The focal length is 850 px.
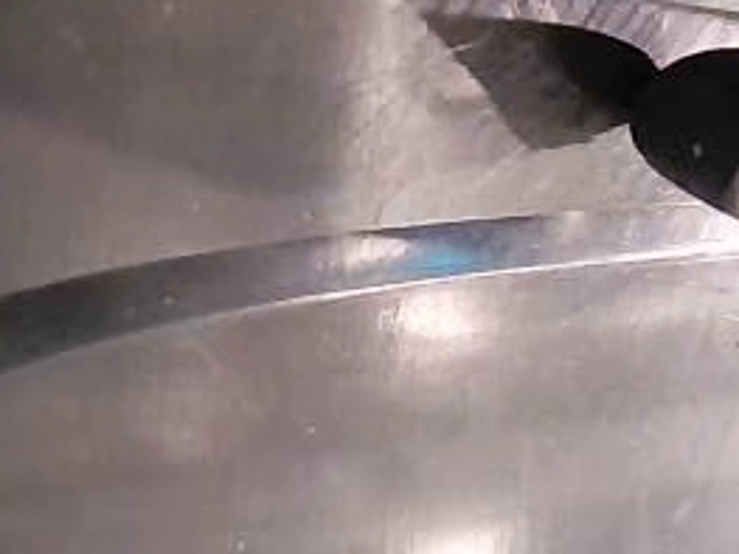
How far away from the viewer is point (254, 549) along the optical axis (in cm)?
11.5

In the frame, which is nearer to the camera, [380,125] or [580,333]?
[380,125]

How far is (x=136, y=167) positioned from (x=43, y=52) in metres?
0.014

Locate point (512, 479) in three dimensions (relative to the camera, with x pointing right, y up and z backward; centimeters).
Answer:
(2.2, -3.0, -13.0)

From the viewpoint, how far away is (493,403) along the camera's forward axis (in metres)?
0.122

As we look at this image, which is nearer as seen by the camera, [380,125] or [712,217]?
[380,125]

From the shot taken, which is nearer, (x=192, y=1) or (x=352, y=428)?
(x=192, y=1)

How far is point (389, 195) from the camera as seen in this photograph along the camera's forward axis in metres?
0.104

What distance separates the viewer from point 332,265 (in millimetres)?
106

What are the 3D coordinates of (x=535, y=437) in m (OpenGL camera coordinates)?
(0.025, -0.023, -0.129)

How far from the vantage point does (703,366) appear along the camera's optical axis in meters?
0.138

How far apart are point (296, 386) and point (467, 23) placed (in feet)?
0.160

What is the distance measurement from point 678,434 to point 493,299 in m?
0.050

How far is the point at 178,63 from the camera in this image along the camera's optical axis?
9.0 cm

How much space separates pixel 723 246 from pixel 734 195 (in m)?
0.041

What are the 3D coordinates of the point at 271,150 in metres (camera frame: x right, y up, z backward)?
(-0.011, 0.014, -0.097)

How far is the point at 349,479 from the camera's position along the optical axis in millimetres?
117

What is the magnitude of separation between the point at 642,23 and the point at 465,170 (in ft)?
0.100

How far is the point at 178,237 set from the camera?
0.098 meters

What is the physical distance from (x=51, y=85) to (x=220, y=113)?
16 millimetres

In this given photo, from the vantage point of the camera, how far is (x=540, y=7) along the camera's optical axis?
99mm
